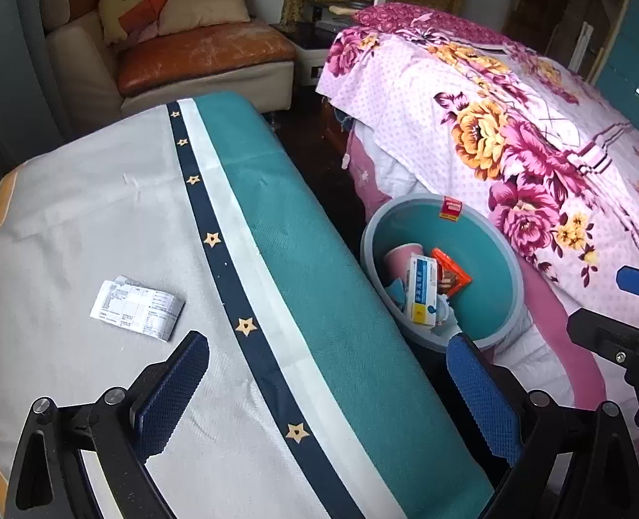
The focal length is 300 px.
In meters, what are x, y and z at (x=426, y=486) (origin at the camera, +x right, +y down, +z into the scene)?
(0.078, 0.171, 0.164)

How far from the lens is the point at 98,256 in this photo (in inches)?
9.45

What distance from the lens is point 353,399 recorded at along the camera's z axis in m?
0.20

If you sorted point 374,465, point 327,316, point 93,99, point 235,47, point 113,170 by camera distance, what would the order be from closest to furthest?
point 374,465 → point 327,316 → point 113,170 → point 93,99 → point 235,47

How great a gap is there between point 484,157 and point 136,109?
1.00 metres

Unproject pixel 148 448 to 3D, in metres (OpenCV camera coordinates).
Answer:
(-0.047, 0.052, 0.059)

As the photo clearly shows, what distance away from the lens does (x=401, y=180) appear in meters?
0.56

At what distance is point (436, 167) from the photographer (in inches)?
18.16

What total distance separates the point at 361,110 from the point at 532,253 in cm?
43.7

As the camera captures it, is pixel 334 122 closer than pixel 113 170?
No

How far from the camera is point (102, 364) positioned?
0.611ft

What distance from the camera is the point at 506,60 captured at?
56.2 centimetres

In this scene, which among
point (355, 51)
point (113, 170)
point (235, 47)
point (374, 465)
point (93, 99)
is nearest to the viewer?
point (374, 465)

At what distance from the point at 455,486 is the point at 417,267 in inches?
12.52

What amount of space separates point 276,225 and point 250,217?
2.8 cm

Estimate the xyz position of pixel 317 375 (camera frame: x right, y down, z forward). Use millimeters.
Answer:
(-2, 86, 209)

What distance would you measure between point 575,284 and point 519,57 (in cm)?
79.9

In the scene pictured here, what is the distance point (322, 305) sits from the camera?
9.42 inches

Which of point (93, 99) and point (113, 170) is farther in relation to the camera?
point (93, 99)

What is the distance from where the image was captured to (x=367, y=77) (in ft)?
1.72

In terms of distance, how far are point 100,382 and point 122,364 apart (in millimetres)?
27

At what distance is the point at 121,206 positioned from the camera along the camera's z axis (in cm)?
27.5

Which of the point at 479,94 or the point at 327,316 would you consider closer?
the point at 327,316
